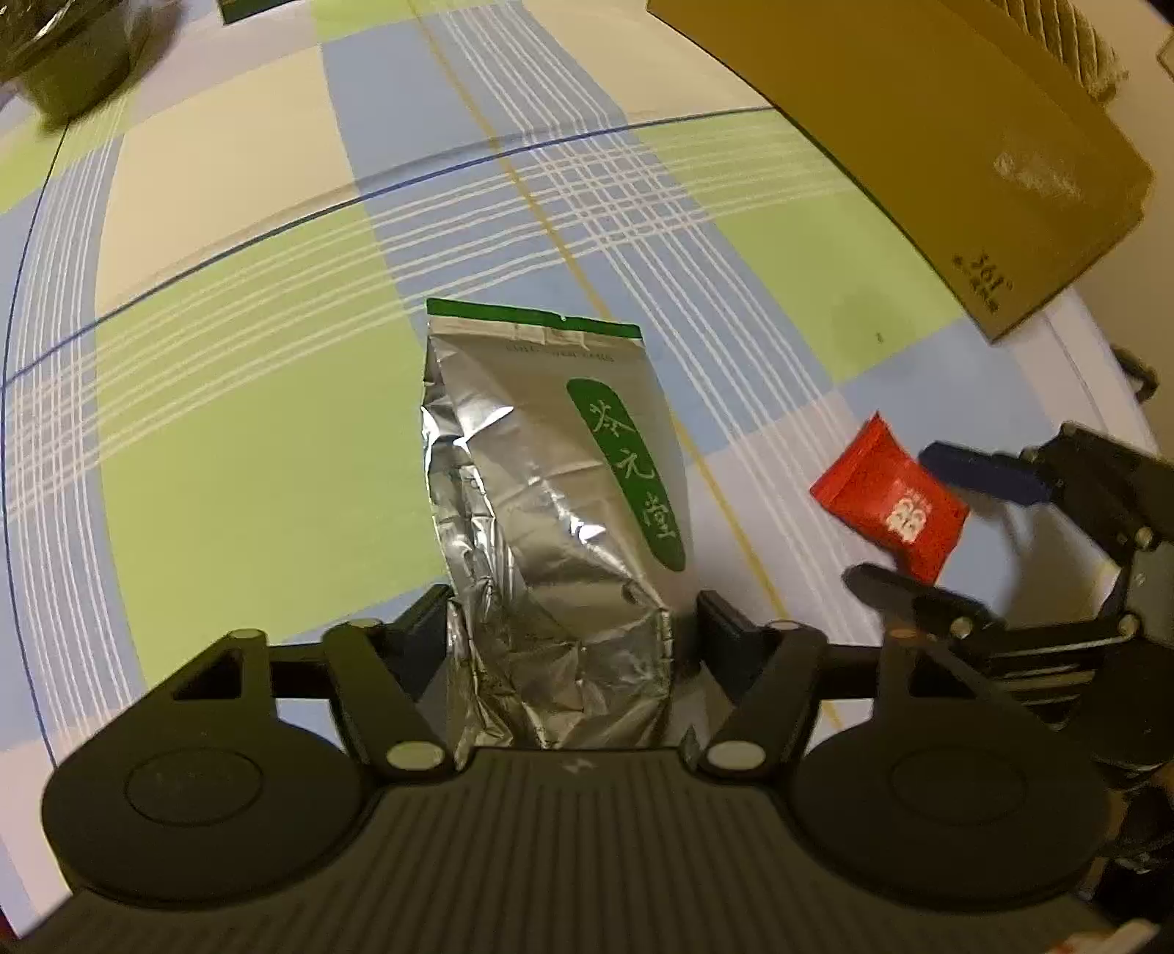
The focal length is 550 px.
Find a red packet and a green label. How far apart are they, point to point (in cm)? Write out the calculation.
Red packet: at (874, 488), depth ≈ 18.2 cm
Green label: at (601, 409), depth ≈ 15.2 cm
Offset across the image ≈ 10.6 cm
Depth offset = 18.2 - 15.2 = 3.0 cm
Total distance = sqrt(offset across the image^2 + depth offset^2) = sqrt(10.6^2 + 3.0^2) = 11.0 cm
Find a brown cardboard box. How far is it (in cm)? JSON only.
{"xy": [952, 117], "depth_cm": 18.1}
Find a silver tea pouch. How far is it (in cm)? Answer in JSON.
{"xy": [552, 452], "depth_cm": 13.4}
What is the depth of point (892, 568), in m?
0.188
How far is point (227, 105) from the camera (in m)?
0.228
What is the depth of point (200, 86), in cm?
23.3
